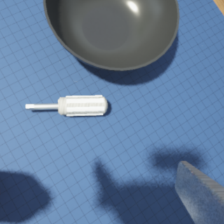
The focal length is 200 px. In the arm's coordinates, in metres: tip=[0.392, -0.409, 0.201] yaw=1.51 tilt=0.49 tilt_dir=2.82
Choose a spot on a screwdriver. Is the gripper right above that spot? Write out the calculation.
Screwdriver: pixel (74, 106)
Going straight down, the gripper lands at: (70, 160)
Error right in the image ≈ 0.001 m
Error up in the image ≈ 0.067 m
Image right, in the arm's axes = (cos(yaw), sin(yaw)) = (cos(1.51), sin(1.51)) = (0.061, 0.998)
Image up, in the arm's axes = (-sin(yaw), cos(yaw)) = (-0.998, 0.061)
Move = error right × image right + error up × image up = 0.001 × (0.061, 0.998) + 0.067 × (-0.998, 0.061) = (-0.067, 0.005) m
Goal = tip + move = (0.392, -0.409) + (-0.067, 0.005) = (0.325, -0.404) m
Length of the move = √((-0.067)² + 0.005²) = 0.067 m
Lined up (within 0.02 m)? 0.067 ≥ 0.02, so no
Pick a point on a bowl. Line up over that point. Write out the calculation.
Bowl: pixel (113, 25)
Going straight down, the gripper lands at: (70, 160)
Error right in the image ≈ 0.056 m
Error up in the image ≈ 0.196 m
Image right, in the arm's axes = (cos(yaw), sin(yaw)) = (cos(1.51), sin(1.51)) = (0.061, 0.998)
Image up, in the arm's axes = (-sin(yaw), cos(yaw)) = (-0.998, 0.061)
Move = error right × image right + error up × image up = 0.056 × (0.061, 0.998) + 0.196 × (-0.998, 0.061) = (-0.192, 0.068) m
Goal = tip + move = (0.392, -0.409) + (-0.192, 0.068) = (0.200, -0.341) m
Length of the move = √((-0.192)² + 0.068²) = 0.204 m
Lined up to begin with (within 0.02 m)? 0.204 ≥ 0.02, so no
